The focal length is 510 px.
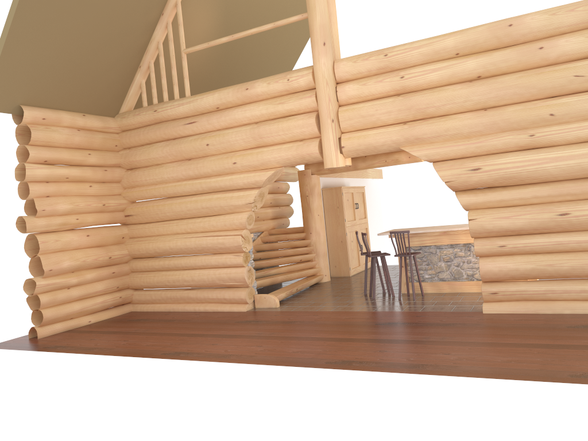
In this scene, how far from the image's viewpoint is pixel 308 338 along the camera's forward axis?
7.54 m

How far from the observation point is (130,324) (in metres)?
10.0

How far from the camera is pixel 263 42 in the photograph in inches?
556

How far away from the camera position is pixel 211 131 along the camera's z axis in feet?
34.4

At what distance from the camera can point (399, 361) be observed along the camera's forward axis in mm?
6047

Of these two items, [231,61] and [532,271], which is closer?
[532,271]

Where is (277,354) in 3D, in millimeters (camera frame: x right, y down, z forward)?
(-221, 1806, 6889)

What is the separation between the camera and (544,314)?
7.52m

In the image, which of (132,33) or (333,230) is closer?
(132,33)

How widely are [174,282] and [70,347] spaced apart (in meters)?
2.81

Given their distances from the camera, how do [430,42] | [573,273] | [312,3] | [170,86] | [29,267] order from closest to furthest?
[573,273] → [430,42] → [312,3] → [29,267] → [170,86]

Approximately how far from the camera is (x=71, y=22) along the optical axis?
9321 millimetres

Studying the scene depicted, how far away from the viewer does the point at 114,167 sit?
1137 centimetres

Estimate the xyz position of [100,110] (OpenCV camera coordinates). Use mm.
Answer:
(-4208, -2395, 11091)

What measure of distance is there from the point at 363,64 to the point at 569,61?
3.16 m

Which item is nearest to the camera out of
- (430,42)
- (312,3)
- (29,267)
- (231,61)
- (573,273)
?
(573,273)

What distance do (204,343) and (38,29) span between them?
618cm

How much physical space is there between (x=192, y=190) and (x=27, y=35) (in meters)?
4.04

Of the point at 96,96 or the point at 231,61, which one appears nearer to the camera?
the point at 96,96

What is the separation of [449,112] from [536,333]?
3644 mm

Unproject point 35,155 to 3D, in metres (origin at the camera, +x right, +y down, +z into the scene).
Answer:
(-4.87, -1.22, 9.58)

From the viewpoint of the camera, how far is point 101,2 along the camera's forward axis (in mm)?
9534

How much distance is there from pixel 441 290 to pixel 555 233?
113 inches
